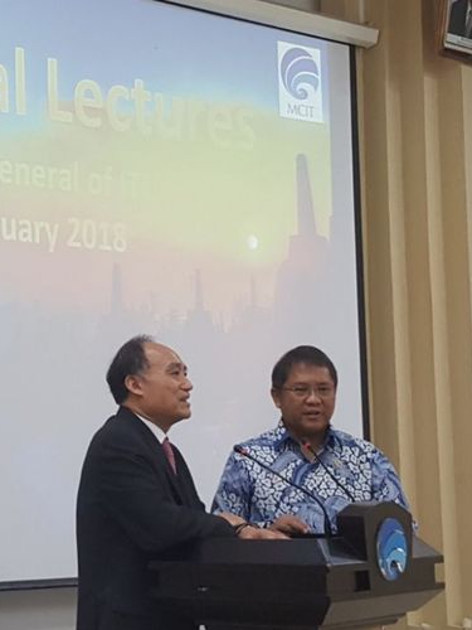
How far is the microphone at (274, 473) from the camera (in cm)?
304.9
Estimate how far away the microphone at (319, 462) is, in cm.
321.3
